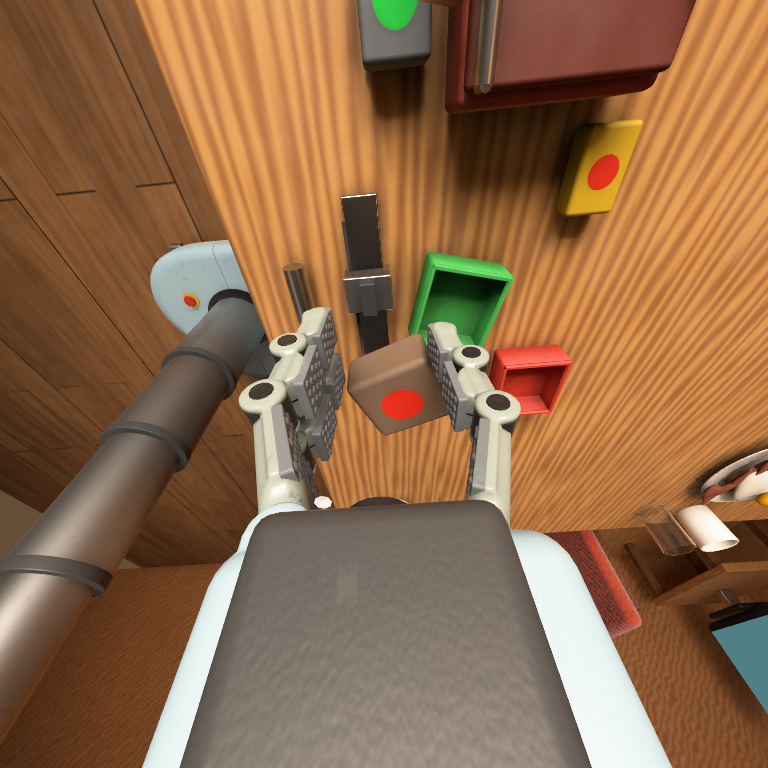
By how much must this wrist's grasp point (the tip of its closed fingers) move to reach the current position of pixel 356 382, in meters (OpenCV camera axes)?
(-0.015, 0.016, 0.012)

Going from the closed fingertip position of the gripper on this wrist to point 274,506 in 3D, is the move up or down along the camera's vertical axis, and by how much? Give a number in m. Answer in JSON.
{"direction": "down", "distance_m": 0.043}

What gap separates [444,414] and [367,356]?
0.057 metres

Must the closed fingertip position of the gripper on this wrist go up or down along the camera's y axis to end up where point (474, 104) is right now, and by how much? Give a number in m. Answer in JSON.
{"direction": "up", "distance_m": 0.183}

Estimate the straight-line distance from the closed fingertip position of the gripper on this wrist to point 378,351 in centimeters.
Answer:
2.3

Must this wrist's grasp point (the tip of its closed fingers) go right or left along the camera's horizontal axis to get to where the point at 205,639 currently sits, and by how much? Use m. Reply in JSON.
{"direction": "left", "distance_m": 0.027}

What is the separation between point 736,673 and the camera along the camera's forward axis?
2.071m

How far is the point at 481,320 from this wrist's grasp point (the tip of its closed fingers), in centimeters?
26.0

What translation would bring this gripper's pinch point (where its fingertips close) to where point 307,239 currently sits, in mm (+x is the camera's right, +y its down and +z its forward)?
(-82, -139, 166)

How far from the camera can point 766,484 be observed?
1.939 feet

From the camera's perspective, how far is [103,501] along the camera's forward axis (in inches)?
16.45

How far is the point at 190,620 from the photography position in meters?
2.648

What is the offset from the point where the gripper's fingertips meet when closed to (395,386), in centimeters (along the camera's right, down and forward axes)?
(0.6, 1.8, 1.0)

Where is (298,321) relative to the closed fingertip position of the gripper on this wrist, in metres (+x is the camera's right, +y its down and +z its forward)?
(-0.104, -0.060, 0.210)

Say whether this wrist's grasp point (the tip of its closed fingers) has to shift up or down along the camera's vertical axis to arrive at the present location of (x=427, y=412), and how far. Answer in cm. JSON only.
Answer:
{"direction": "down", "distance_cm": 3.3}

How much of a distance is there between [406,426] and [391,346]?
0.164 ft

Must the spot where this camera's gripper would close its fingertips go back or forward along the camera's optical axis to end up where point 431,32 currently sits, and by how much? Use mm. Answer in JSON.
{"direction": "forward", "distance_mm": 58}

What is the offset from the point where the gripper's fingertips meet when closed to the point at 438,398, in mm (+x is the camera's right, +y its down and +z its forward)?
(31, 25, 17)

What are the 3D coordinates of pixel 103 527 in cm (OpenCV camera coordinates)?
(-39.0, 20.0, 40.4)

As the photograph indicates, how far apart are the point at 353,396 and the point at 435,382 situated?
1.78 inches
